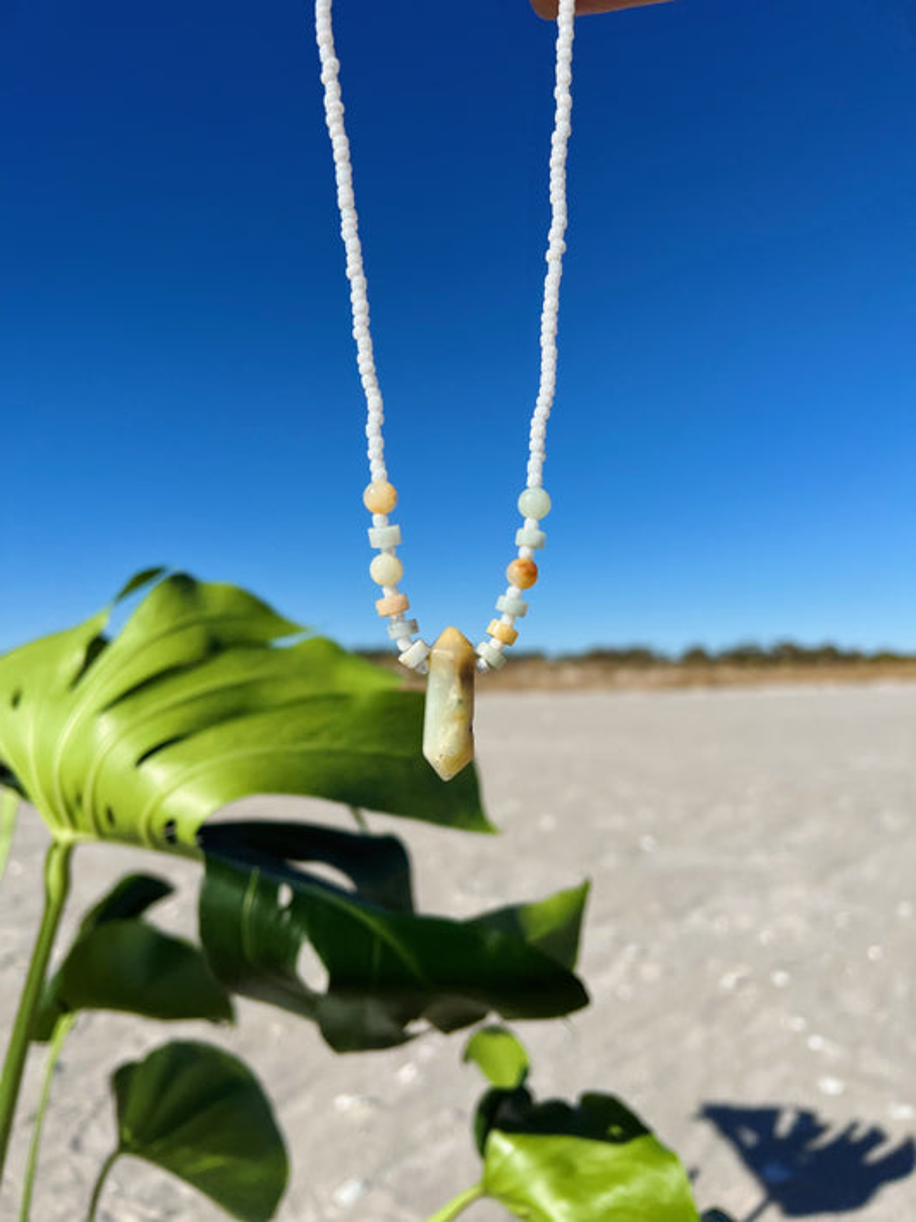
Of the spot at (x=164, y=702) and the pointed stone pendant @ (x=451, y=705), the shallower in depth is the pointed stone pendant @ (x=451, y=705).
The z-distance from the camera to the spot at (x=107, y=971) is 0.407 m.
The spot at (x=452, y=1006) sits 0.343 m from the camera.
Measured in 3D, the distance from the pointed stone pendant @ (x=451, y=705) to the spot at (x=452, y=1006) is 0.094 m.
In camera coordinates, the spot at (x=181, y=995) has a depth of 0.421 m.
